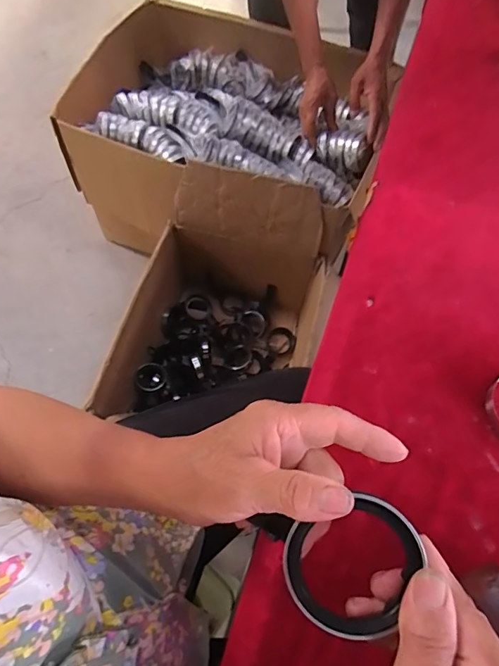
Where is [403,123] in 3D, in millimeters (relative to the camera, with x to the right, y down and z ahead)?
(171, -226, 538)

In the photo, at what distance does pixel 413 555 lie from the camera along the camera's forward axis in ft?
0.698

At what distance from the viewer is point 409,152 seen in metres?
0.517

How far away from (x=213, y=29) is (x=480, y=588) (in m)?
1.380

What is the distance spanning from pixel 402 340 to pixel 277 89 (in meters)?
1.107

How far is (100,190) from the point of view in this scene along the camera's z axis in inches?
45.89

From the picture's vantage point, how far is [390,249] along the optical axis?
0.451 m

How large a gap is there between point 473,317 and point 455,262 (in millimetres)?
63

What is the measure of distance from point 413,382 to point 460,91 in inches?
15.10

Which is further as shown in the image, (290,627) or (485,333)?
(485,333)

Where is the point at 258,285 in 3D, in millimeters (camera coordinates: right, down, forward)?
(24, -113, 1226)

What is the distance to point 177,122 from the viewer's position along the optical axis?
109.7 centimetres

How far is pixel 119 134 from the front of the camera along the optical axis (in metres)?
1.034

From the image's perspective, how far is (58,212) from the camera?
1.398m

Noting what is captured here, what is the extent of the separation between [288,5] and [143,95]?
14.10 inches

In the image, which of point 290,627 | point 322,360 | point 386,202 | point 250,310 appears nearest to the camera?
point 290,627

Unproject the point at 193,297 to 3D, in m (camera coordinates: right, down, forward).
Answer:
(-0.152, -0.084, 1.245)

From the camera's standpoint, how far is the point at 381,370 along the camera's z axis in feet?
1.278

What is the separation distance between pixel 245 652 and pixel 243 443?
6.34 inches

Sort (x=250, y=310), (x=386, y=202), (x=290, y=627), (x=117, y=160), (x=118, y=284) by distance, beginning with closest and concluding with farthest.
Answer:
(x=290, y=627) < (x=386, y=202) < (x=117, y=160) < (x=250, y=310) < (x=118, y=284)

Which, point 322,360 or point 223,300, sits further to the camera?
point 223,300

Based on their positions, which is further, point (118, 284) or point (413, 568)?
point (118, 284)

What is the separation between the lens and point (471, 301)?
1.400ft
